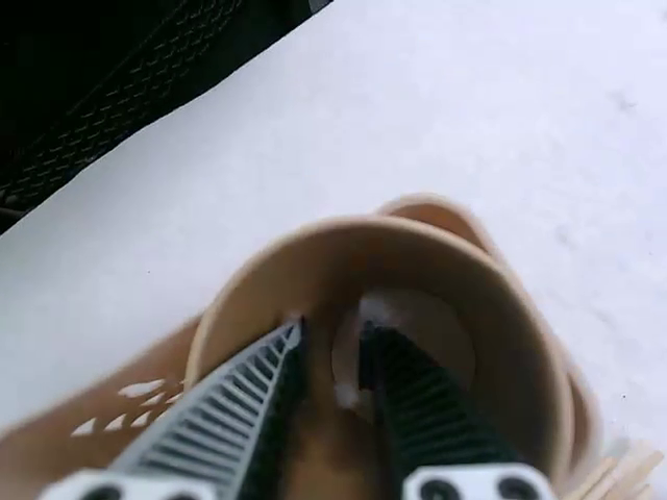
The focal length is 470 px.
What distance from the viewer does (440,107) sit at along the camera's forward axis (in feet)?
0.967

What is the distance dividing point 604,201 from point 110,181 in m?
0.313

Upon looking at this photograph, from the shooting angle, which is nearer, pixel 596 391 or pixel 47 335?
pixel 596 391

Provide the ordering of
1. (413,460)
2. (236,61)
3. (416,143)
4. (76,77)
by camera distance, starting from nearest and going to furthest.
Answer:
1. (413,460)
2. (416,143)
3. (76,77)
4. (236,61)

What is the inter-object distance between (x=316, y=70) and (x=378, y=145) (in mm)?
74

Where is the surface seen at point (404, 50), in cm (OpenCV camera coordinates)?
(4.7, -13.3, 31.1)

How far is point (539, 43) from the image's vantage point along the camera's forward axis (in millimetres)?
291

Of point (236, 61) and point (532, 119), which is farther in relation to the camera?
point (236, 61)

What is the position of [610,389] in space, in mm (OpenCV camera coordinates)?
(138, 68, 236)

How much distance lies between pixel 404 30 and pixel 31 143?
0.390 m

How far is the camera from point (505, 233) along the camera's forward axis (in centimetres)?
26.4

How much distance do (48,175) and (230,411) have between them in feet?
1.736

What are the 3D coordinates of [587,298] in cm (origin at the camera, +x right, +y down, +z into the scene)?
(13.3, 2.5, 24.8)

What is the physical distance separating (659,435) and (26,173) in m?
0.583

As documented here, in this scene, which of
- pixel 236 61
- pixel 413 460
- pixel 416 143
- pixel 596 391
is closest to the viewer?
pixel 413 460

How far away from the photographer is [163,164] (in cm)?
32.7

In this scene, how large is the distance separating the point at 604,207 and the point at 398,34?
170mm

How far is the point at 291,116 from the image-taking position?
31.6cm

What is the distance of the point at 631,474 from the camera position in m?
0.223

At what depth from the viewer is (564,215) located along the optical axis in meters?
0.261

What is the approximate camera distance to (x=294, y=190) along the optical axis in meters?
0.301

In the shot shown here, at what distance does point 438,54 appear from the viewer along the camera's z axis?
1.001 feet
